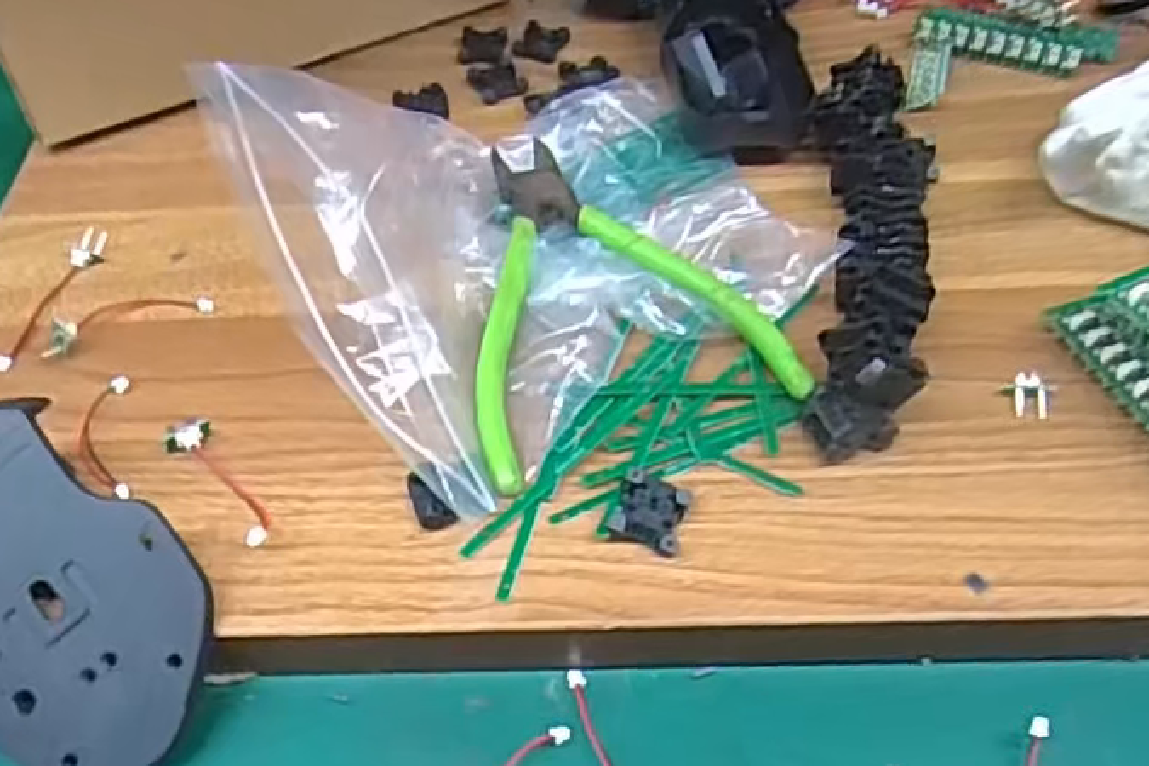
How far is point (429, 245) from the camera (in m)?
0.337
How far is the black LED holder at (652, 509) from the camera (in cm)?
31.3
